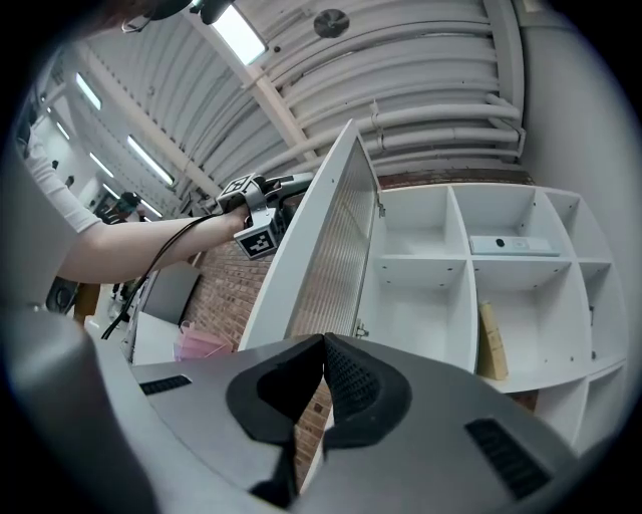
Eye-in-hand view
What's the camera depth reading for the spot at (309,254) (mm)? 191 mm.
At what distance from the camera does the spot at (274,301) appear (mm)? 149 mm.
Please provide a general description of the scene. A gripper with dark jaws is in the foreground, facing a white cabinet with open compartments and a hinged door with a ribbed panel standing open. A person's arm extends from the left towards the door, with a device bearing a black-and-white marker at the hand. Pipes and bright rectangular lights can be seen overhead.
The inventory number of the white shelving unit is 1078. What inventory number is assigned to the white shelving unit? The inventory number of the white shelving unit is 1078.
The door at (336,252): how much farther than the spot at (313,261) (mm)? 63 mm.
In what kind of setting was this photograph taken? It was taken indoors, in a large room with a brick wall and exposed pipes along the ceiling.
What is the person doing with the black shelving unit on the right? The shelving unit is white, not black.
